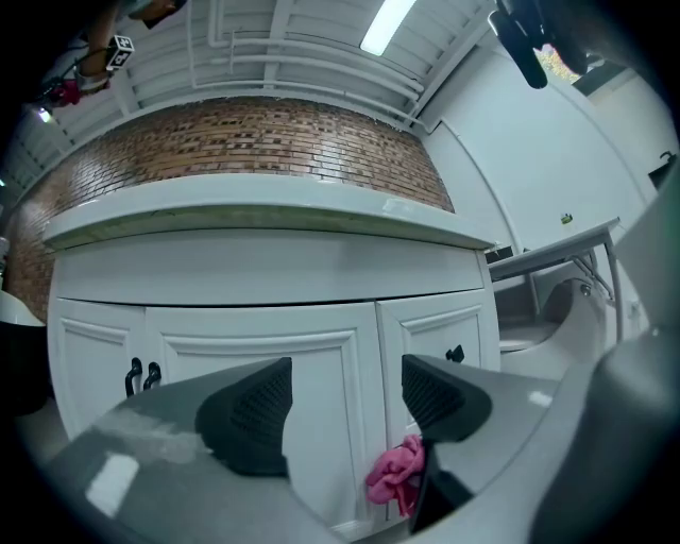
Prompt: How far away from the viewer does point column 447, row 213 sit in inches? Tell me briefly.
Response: 9.7 inches or so.

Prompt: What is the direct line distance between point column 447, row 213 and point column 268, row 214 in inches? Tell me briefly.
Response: My estimate is 11.2 inches.

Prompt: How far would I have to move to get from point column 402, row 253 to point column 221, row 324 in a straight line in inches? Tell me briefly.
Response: Roughly 9.9 inches.

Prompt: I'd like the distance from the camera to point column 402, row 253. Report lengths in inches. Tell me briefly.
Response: Estimated at 9.2 inches.

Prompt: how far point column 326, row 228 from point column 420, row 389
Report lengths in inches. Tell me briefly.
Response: approx 7.4 inches

